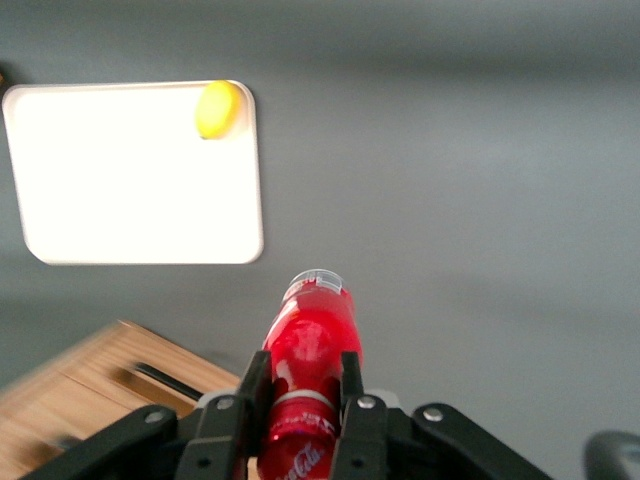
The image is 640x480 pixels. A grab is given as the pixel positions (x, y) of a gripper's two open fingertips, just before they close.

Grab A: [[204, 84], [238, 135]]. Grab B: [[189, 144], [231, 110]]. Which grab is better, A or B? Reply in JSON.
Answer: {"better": "A", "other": "finger_hits_object"}

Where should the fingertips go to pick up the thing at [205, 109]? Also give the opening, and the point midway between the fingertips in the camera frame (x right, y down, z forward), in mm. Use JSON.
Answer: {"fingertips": [[194, 101], [245, 122]], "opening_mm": 76, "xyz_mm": [-144, -178, 531]}

